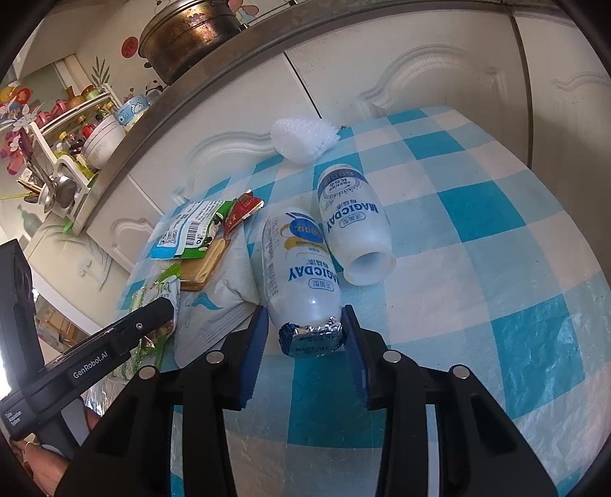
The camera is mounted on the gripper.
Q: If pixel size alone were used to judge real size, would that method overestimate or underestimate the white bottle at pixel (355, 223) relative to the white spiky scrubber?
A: Overestimate.
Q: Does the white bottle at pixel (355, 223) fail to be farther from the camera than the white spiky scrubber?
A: Yes.
